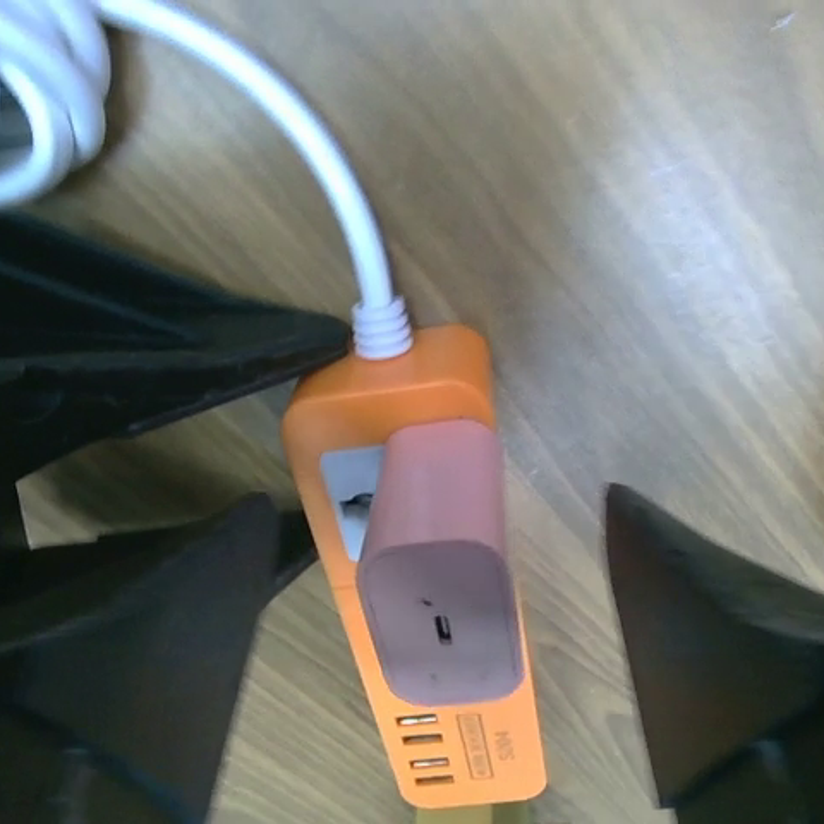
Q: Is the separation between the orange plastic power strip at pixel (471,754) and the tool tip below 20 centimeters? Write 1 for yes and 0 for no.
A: 1
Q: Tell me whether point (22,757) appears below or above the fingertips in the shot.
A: below
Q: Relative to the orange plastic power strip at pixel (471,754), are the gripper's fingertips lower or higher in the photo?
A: higher
